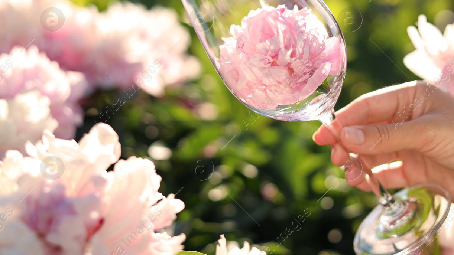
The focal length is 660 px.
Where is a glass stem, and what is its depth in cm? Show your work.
Location: (361, 166)
Edges: (323, 112), (390, 205)
Span in pixels = sqrt((390 - 323)^2 + (205 - 112)^2) = 115 px
Real span ≈ 7.8 cm
Distance from the camera = focal length * real span / span in pixels = 660 * 7.8 / 115 = 44.8 cm
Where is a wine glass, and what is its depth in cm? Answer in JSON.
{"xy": [295, 73], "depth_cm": 37.7}
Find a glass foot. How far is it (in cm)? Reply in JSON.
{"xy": [402, 224], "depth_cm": 45.9}
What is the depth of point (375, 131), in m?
0.420
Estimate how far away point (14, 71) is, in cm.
44.4
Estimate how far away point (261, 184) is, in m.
0.584
